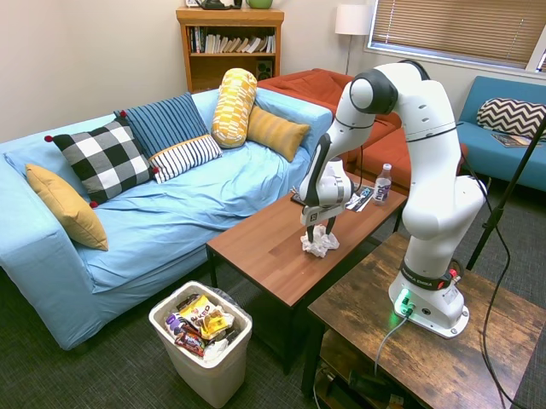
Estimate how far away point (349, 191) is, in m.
1.106
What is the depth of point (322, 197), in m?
1.075
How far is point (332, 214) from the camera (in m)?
1.303
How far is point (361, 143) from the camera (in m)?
0.985
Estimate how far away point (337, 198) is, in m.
1.099
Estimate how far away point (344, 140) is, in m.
0.973
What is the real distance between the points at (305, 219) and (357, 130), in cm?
40.1
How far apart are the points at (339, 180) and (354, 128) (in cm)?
20.9
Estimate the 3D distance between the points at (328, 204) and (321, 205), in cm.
3.1
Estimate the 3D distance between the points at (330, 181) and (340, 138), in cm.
17.1
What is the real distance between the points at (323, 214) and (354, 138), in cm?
38.3
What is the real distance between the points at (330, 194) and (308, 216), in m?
0.170
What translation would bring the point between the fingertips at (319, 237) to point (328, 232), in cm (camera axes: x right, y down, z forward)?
3.6, -2.0, 1.2
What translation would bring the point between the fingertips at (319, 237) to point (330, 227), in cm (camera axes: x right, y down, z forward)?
4.3, -4.2, -1.1
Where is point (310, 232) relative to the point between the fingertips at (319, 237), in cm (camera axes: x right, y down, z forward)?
-4.4, -2.5, -5.4
